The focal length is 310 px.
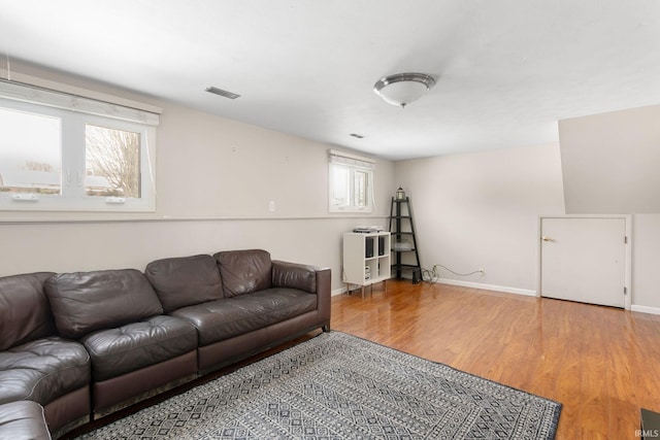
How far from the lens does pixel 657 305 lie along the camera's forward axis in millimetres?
3744

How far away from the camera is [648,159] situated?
2906 mm

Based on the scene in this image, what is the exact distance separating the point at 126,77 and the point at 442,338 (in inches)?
138

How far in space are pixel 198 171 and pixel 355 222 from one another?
2658 mm

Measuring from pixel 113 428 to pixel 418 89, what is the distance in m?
2.87

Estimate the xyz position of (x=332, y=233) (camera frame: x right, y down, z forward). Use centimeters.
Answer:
(4, 20, 465)

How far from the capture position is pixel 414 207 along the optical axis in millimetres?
5793

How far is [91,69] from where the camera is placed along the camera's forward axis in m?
2.25

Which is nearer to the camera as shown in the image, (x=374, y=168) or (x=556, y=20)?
(x=556, y=20)

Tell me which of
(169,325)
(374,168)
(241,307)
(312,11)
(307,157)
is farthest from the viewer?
(374,168)

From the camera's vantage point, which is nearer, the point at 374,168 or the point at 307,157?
the point at 307,157

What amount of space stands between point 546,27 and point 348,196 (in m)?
3.51

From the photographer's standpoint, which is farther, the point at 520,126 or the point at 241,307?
the point at 520,126

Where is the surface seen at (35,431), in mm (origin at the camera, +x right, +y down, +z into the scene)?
(-1019, 732, 1084)

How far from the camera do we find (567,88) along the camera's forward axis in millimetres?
2486

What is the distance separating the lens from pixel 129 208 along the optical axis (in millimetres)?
2666

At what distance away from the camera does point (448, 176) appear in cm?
536

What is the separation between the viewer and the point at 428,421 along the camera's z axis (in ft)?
5.90

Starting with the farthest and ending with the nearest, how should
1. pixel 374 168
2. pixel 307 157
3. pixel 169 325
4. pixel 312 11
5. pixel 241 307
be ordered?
1. pixel 374 168
2. pixel 307 157
3. pixel 241 307
4. pixel 169 325
5. pixel 312 11

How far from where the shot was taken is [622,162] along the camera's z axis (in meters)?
3.04

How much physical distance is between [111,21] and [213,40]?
51cm

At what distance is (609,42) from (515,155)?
3.09 m

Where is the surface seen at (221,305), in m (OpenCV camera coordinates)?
(-0.87, 0.68, 2.50)
